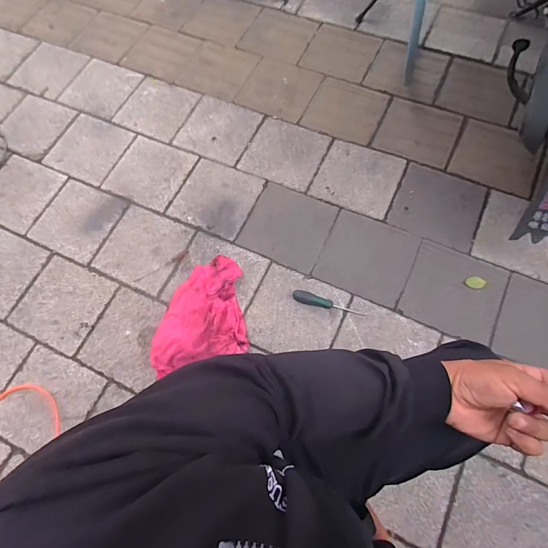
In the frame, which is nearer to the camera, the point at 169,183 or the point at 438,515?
the point at 438,515

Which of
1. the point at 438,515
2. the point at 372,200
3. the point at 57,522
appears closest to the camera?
the point at 57,522

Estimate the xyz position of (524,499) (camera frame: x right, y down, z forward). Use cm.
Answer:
(55.3, 50.2, 87.7)

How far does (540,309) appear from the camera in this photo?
1.02 m

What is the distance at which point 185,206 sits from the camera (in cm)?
118.7

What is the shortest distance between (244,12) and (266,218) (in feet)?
3.00

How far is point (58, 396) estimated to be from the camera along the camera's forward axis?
3.152 feet

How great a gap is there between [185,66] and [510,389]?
1440 mm

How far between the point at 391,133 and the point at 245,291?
2.366 ft

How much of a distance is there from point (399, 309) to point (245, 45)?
112.7 cm

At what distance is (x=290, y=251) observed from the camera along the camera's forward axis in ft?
3.70

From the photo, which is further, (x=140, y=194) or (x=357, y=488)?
(x=140, y=194)

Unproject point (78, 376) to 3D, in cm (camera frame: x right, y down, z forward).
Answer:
(-52.3, 27.5, 98.5)

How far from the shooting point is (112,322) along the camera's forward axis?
1.05 meters

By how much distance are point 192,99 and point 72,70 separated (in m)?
0.48

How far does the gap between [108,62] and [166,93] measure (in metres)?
0.28

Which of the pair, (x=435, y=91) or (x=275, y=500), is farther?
(x=435, y=91)

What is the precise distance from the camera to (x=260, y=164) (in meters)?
1.25

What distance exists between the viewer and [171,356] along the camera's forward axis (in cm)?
95.4

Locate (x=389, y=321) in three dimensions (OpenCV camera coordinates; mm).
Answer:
(305, 127, 1041)

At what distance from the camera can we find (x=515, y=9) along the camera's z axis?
53.39 inches

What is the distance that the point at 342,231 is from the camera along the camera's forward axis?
3.764 feet

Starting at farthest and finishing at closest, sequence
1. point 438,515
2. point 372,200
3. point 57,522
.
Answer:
point 372,200 → point 438,515 → point 57,522
